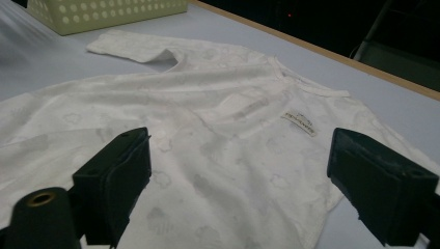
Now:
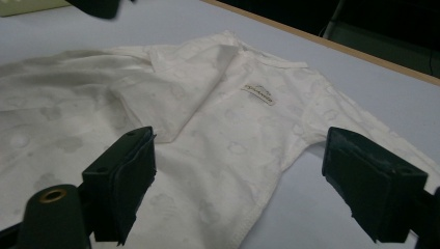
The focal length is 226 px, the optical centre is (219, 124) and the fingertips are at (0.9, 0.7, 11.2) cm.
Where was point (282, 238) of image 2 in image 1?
out of view
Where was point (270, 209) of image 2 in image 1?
out of view
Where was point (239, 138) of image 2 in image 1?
[281, 171]
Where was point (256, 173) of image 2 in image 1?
[301, 211]
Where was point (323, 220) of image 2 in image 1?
out of view
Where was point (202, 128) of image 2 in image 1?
[246, 156]
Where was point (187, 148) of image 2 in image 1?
[233, 178]
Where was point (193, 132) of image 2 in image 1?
[238, 160]
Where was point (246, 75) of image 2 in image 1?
[286, 102]
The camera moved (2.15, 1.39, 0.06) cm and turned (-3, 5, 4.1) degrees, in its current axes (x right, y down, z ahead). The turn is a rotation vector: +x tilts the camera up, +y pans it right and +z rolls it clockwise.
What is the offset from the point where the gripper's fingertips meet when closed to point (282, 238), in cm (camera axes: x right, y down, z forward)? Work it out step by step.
Match in image 1: out of view, so can't triangulate
Estimated depth ~ 14.2 cm
Right of the camera = (x - centre x) * depth / focal length = (282 - 219) * 14.2 / 226 = 4.0 cm
Down from the camera = (y - centre y) * depth / focal length = (238 - 124) * 14.2 / 226 = 7.2 cm
Offset = (right, down, depth) - fingertips = (4.0, 7.2, 14.2) - (0.9, 0.7, 11.2) = (3.1, 6.5, 3.0) cm
Would closing now pinch that exact spot? no
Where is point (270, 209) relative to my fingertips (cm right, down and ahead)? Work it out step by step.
Match in image 1: out of view, so can't triangulate
Estimated depth ~ 15.6 cm
Right of the camera = (x - centre x) * depth / focal length = (270 - 219) * 15.6 / 226 = 3.5 cm
Down from the camera = (y - centre y) * depth / focal length = (209 - 124) * 15.6 / 226 = 5.9 cm
Offset = (right, down, depth) - fingertips = (3.5, 5.9, 15.6) - (0.9, 0.7, 11.2) = (2.6, 5.2, 4.4) cm
Would closing now pinch that exact spot? no
